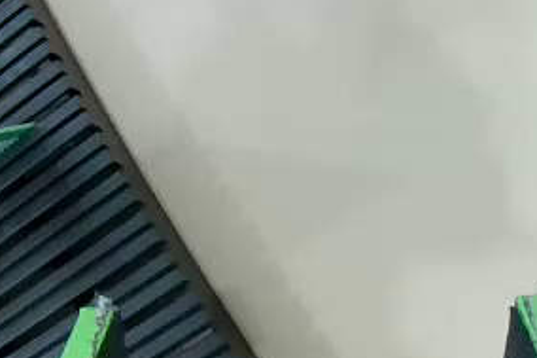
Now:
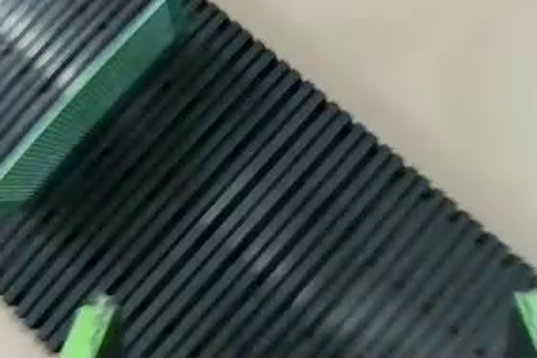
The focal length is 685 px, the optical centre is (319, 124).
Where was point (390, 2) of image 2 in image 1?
[329, 150]
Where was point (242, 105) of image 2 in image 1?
[74, 261]
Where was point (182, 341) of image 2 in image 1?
out of view
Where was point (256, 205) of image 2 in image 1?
out of view
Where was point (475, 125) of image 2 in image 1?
out of view
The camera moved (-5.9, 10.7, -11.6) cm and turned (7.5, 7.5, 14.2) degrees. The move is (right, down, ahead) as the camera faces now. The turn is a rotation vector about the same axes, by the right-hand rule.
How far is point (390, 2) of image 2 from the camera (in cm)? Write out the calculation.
Match in image 1: (329, 150)
Lens distortion: small
Without the rotation = (329, 150) rotated by (-7.5, -7.5, -14.2) degrees = (257, 248)
Shift in y = 248 - 2 = 246 px
Pixels from centre = 248 - 124 = 124 px
Depth = (focal length × move down - pixels from centre × move ahead) / shift = (685 × 10.7 - 124 × (-11.6)) / 246 = (7329.5 - (-1438.4)) / 246 = 8767.9 / 246 = 35.6 cm
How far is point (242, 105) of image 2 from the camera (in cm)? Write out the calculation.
Match in image 1: (74, 261)
Lens distortion: too large to triangulate
Depth by eye ≈ 31.7 cm
